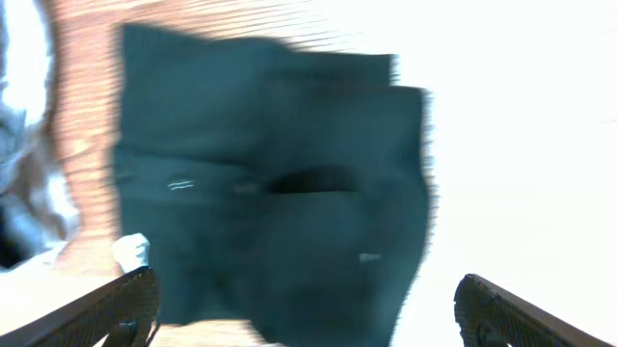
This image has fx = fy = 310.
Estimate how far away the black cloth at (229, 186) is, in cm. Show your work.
True span ≈ 24.8 cm
Opposite edges: (115, 174), (427, 208)
Apparent span = √((427 − 115)² + (208 − 174)²) = 314 px
Depth = focal length × true span / apparent span = 310 × 24.8 / 314 = 24.5 cm
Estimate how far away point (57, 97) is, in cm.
24.9
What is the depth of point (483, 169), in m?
0.218
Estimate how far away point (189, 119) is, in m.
0.233
